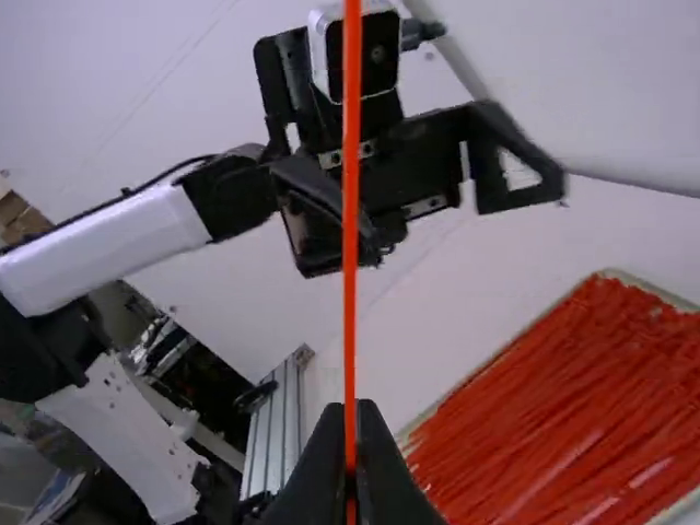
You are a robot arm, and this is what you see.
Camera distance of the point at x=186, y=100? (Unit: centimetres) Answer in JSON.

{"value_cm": 78.7}

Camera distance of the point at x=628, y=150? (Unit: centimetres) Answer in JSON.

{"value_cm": 61.3}

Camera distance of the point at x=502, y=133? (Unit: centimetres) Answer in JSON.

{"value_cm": 22.1}

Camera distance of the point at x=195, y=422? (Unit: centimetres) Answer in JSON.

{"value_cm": 121.8}

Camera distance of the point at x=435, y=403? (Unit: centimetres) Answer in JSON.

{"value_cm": 58.5}

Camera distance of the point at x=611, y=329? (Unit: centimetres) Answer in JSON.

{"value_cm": 45.9}

